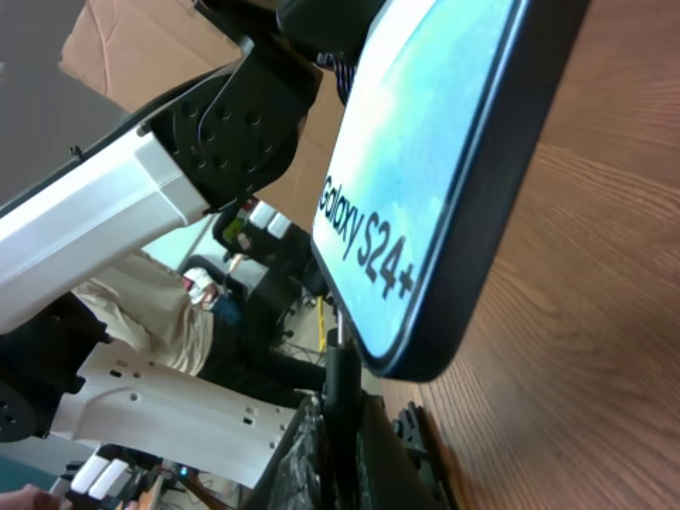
- camera proximity the point at (x=553, y=380) vs the point at (x=173, y=472): The point at (x=553, y=380)
- the point at (x=17, y=466)-the point at (x=65, y=116) closer to camera: The point at (x=65, y=116)
- measured depth of the point at (x=97, y=216): 26.0 centimetres
- Euclidean the point at (x=523, y=427)–the point at (x=173, y=472): 160.9 centimetres
